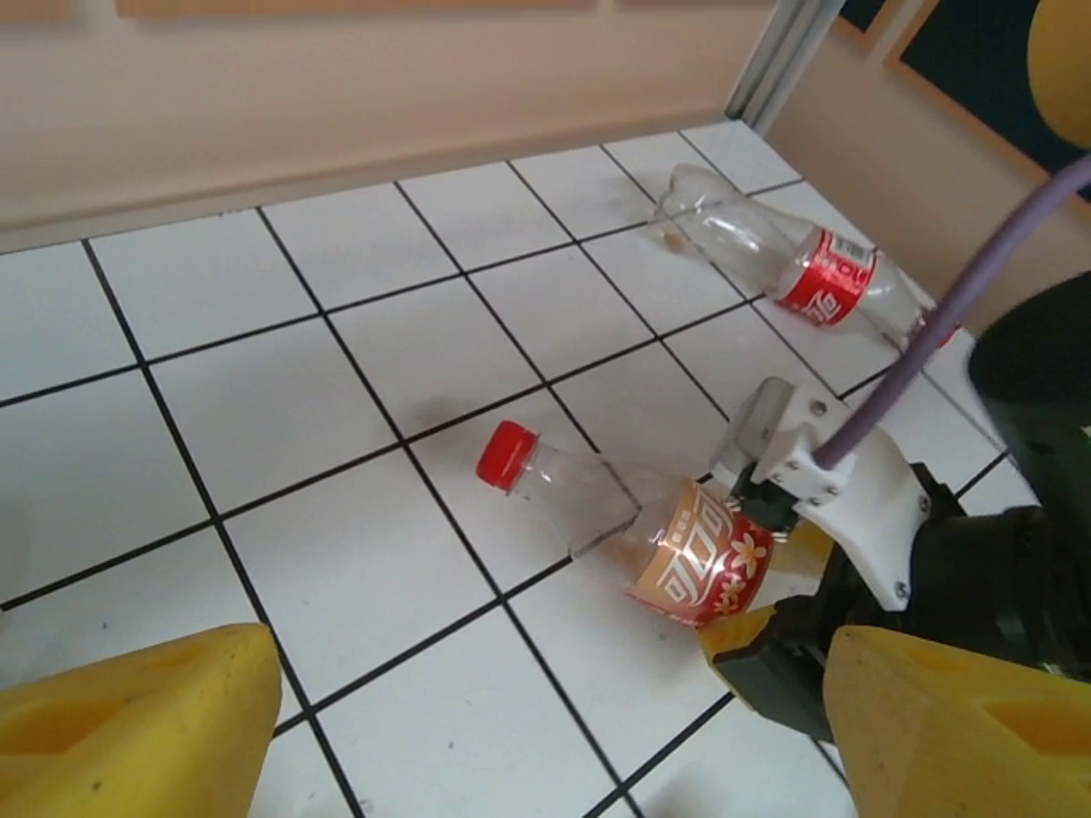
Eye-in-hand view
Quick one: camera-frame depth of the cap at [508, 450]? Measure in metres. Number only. 0.298
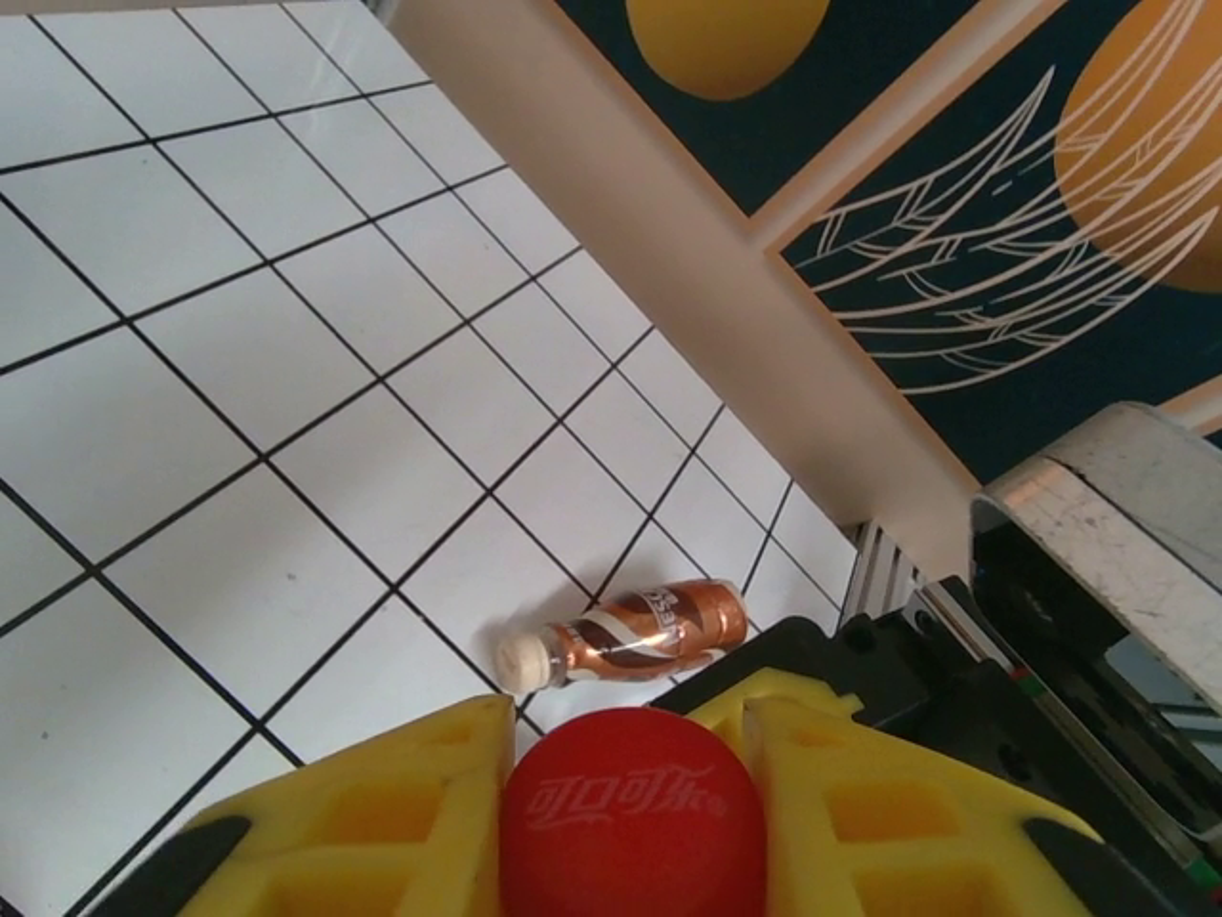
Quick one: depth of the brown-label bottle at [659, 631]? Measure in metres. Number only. 0.455
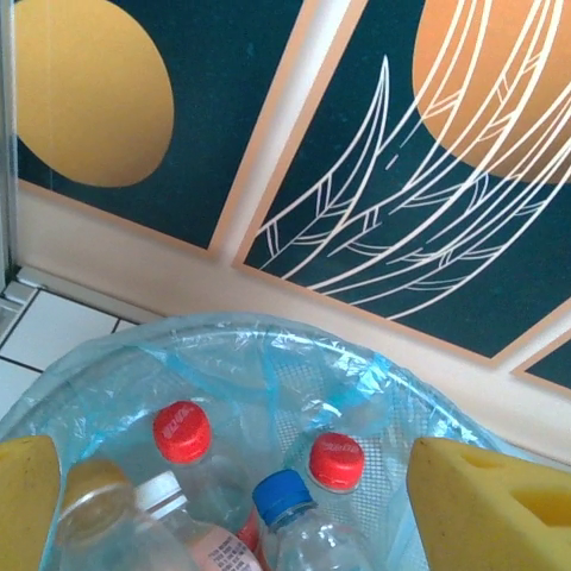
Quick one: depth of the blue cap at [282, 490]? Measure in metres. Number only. 0.257
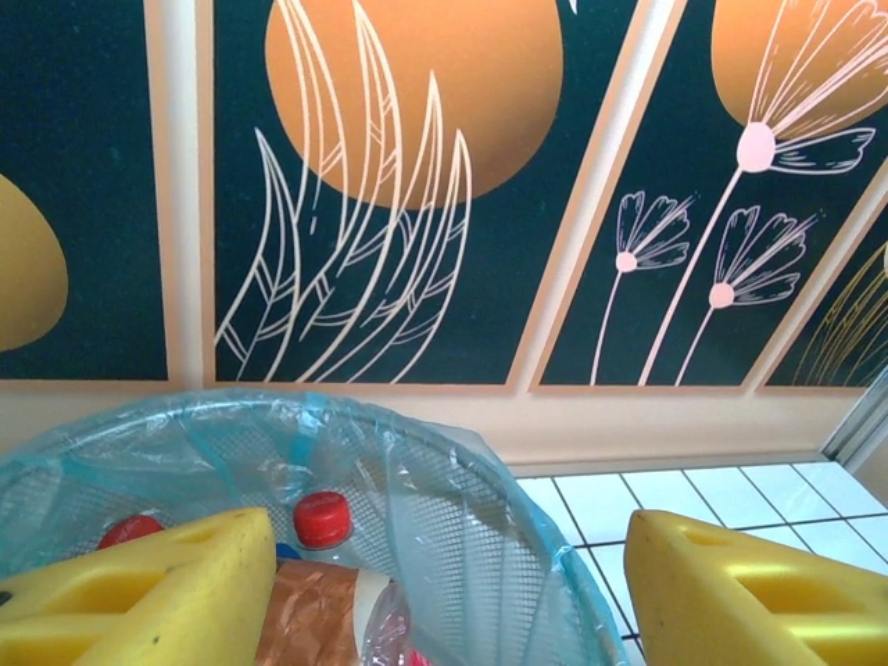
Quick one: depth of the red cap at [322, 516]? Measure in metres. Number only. 0.290
